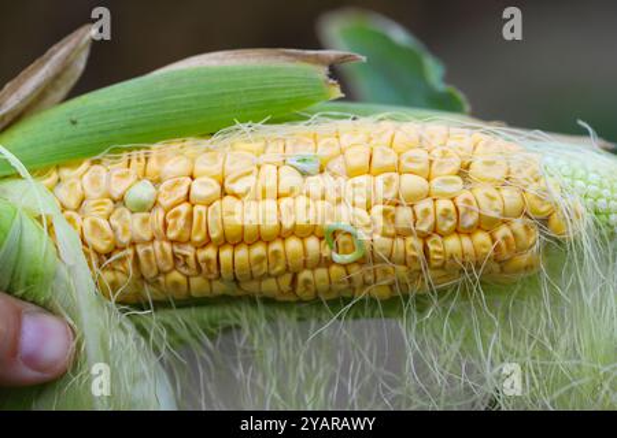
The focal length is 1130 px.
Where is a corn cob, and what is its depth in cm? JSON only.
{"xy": [309, 212], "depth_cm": 28.8}
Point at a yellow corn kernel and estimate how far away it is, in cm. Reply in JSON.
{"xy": [232, 219], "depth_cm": 28.9}
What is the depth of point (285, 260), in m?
0.293
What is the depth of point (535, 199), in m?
0.292
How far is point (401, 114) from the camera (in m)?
0.320
